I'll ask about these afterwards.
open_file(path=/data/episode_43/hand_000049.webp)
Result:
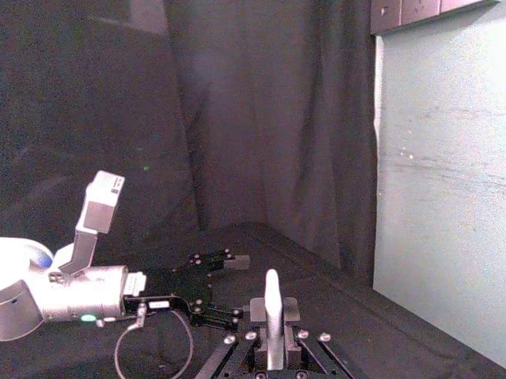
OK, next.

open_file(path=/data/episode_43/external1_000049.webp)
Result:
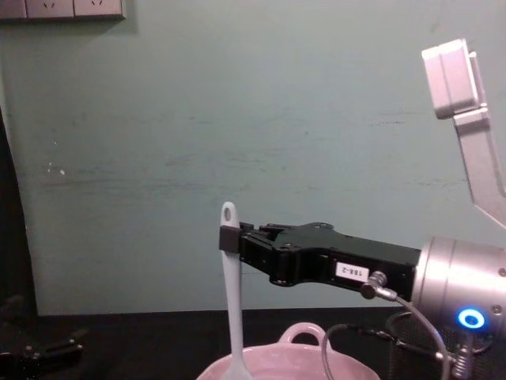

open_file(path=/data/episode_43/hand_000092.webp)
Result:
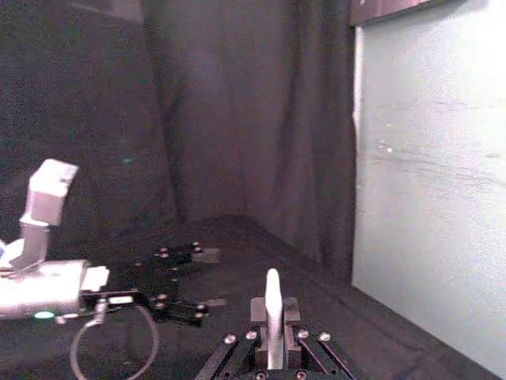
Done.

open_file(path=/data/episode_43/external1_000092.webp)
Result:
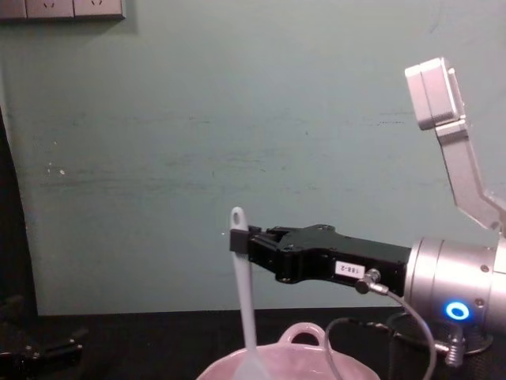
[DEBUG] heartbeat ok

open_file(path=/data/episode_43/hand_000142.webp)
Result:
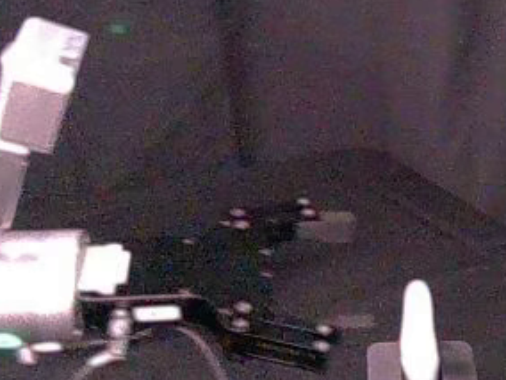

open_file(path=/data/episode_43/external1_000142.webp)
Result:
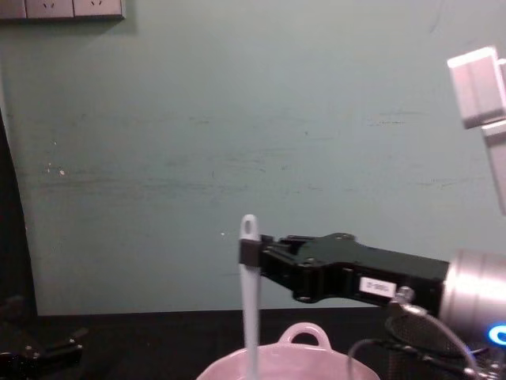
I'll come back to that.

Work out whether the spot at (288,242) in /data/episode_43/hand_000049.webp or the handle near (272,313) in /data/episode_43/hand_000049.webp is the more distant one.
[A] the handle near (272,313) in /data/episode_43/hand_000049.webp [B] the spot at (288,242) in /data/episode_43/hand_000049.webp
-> B
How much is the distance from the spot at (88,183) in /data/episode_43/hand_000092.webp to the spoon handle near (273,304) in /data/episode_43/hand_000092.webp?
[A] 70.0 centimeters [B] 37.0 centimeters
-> A
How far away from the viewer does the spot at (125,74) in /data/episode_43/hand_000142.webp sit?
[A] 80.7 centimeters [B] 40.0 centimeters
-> A
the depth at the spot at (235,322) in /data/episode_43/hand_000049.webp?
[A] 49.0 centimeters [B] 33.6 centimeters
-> B
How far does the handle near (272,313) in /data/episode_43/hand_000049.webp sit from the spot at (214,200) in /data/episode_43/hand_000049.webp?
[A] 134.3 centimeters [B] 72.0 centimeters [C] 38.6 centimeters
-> B
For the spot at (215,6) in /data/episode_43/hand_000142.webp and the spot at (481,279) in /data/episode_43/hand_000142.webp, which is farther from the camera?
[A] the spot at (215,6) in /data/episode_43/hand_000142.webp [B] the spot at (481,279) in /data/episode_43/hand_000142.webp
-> A
